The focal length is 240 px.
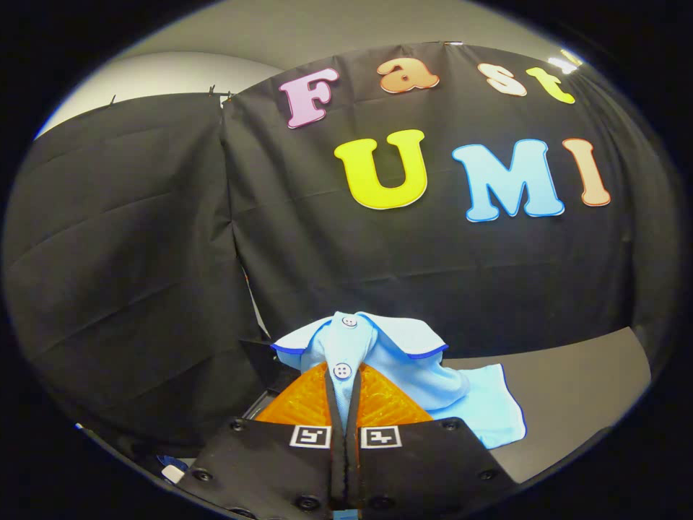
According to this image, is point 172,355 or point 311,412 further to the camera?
point 172,355

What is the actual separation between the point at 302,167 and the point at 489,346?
3.583 ft

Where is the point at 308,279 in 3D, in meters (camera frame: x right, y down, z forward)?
(-0.148, 0.085, 0.911)

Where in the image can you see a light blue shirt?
[385, 361]

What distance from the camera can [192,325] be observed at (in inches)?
27.86

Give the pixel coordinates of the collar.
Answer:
(405, 334)

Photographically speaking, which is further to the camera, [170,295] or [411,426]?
[170,295]

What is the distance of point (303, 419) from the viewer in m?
0.075

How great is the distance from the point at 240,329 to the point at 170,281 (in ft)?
1.195

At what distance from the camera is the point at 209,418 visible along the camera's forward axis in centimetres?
64.1

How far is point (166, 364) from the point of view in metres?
0.583

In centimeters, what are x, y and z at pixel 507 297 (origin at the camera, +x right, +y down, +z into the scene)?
(58.3, 15.0, 70.1)

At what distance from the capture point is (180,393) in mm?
590

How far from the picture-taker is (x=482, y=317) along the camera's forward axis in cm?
75.8

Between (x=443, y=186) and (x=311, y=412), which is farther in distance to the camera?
(x=443, y=186)

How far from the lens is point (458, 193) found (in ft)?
2.303

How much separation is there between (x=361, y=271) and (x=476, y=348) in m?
0.600

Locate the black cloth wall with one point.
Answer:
[118,252]

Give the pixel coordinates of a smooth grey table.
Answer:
(573, 390)

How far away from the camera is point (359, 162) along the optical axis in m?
0.782

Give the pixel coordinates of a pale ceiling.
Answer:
(238, 31)

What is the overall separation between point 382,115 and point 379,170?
259mm
